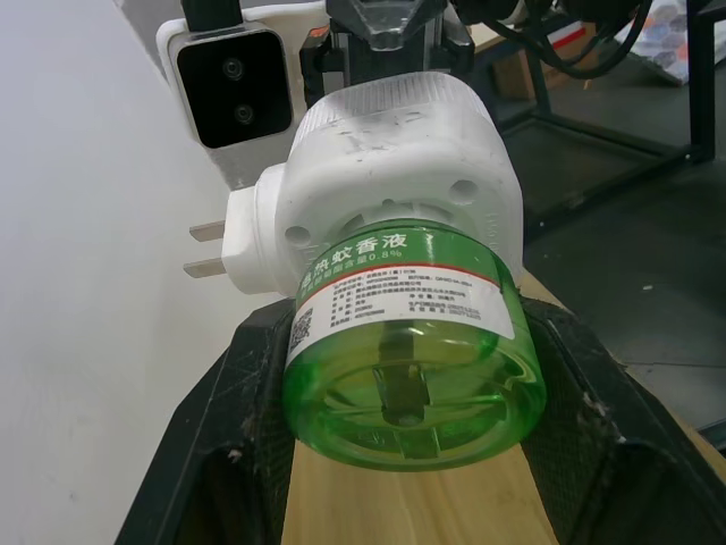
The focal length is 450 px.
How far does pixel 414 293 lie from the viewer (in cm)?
6.5

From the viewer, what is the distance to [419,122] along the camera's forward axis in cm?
9.2

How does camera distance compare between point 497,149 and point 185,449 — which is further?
point 497,149

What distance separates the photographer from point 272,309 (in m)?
0.086

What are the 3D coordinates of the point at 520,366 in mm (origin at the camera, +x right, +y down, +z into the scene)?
(23, 14, 65)

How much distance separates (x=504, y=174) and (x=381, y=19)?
0.141 ft

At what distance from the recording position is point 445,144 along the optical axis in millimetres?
85

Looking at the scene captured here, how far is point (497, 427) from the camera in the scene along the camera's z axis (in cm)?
7.2

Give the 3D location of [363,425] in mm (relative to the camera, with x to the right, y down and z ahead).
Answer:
(1, 24, 70)

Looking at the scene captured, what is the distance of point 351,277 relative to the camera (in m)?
0.071

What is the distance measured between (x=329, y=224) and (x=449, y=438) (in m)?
0.046

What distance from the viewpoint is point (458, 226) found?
9.3cm

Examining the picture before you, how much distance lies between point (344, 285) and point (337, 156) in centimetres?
3.1

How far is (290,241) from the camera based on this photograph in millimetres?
95

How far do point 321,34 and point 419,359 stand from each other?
139mm

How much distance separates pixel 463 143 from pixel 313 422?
0.189 ft

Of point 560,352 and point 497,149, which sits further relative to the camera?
point 497,149

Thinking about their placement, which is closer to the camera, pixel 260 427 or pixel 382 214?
pixel 260 427

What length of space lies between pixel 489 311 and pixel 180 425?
0.154ft

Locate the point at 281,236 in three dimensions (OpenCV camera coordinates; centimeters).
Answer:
(-1.6, -0.7, 9.4)

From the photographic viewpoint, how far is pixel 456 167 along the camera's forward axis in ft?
0.278
